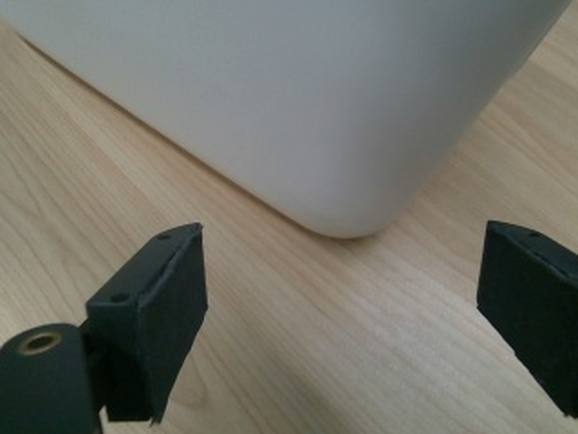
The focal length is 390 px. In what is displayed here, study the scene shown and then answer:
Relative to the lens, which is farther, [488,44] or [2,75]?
[2,75]

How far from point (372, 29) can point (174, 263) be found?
0.247 feet

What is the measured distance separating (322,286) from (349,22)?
10.7 cm

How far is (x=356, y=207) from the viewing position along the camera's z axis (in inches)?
5.86

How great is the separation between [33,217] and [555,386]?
19.1 centimetres

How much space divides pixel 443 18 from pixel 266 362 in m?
0.129

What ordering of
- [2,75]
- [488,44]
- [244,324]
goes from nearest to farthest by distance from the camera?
[488,44]
[244,324]
[2,75]

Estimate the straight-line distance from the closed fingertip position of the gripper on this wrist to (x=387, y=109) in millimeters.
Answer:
41

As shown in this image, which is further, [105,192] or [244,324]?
[105,192]

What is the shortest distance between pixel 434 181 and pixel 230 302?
0.410 ft

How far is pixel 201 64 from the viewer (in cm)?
14.1

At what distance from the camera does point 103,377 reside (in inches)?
2.48

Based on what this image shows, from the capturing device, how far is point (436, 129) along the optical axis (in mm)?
123

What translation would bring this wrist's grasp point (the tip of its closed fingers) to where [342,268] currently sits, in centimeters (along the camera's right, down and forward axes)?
(1.0, 1.7, 6.5)

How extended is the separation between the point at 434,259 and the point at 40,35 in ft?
0.724

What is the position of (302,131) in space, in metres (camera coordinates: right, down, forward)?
(0.005, -0.029, 0.133)

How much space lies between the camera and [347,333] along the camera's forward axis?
162mm

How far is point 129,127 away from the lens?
20.1cm

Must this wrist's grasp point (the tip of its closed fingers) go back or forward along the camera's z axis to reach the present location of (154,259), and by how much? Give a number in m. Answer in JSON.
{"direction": "back", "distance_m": 0.034}

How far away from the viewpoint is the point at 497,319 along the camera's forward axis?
89 millimetres

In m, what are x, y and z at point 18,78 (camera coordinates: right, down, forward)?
(-0.139, -0.072, 0.209)

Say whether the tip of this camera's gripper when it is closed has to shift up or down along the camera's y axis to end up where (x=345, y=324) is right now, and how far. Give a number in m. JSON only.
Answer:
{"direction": "down", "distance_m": 0.039}

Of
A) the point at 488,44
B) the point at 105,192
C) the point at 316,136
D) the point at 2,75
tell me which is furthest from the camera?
the point at 2,75

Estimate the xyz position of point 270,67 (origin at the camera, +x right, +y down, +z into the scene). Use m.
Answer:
(-0.006, -0.047, 0.124)

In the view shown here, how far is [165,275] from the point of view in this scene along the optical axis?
74mm

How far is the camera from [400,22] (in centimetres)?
9.6

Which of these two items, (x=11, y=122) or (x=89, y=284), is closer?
(x=89, y=284)
